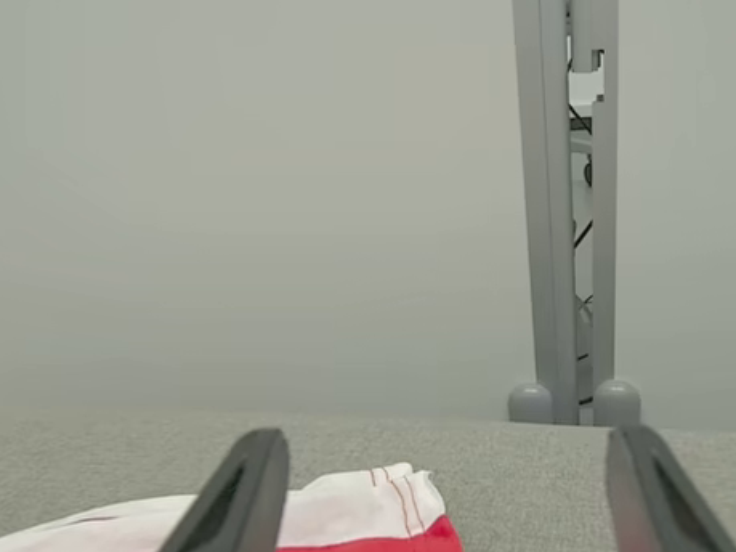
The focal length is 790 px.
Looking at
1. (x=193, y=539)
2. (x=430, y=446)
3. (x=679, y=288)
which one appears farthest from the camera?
(x=679, y=288)

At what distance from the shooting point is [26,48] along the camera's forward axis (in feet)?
2.304

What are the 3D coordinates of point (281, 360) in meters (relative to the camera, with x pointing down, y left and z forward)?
(0.078, 0.080, 0.733)

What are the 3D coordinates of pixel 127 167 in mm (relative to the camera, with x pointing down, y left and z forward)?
(-90, 204, 711)

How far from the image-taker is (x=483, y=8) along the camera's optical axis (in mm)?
575

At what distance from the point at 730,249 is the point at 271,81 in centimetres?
37.2

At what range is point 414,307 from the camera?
0.672 m

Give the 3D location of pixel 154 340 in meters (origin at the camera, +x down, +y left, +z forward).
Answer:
(0.063, 0.203, 0.770)

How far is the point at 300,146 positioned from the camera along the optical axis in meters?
0.653

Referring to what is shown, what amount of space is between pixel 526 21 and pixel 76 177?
41.0 cm

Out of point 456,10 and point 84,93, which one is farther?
point 84,93

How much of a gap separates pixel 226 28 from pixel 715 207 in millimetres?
391

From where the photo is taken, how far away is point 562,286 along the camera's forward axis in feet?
2.068

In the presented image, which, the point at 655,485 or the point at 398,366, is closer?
the point at 655,485

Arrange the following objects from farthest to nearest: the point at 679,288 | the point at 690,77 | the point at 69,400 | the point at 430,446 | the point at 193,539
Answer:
the point at 69,400 > the point at 679,288 > the point at 690,77 > the point at 430,446 > the point at 193,539

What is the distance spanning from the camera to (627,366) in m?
0.640

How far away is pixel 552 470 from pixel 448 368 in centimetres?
34.8

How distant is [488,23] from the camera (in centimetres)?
57.7

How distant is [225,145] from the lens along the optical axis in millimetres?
675

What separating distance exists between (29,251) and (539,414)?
497mm

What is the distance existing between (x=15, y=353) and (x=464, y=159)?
51.4cm

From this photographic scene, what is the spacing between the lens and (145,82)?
2.228 feet

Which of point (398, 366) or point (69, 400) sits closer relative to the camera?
point (398, 366)
